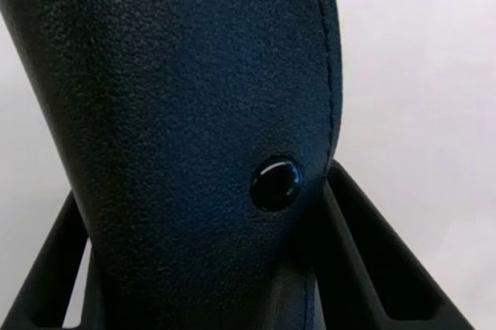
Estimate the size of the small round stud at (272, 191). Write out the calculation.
Actual span: about 1.2 cm
Edge pixels: (264, 211), (288, 158)
Apparent span = sqrt((288 - 264)^2 + (211 - 158)^2) = 58 px
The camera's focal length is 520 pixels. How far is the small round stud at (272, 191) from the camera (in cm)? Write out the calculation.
Depth = focal length * actual span / apparent span = 520 * 1.2 / 58 = 10.8 cm
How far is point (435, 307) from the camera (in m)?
0.088
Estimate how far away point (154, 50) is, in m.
0.084
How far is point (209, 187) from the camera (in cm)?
9.7
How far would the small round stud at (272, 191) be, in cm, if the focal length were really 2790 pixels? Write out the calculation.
Depth = focal length * actual span / apparent span = 2790 * 1.2 / 58 = 57.7 cm
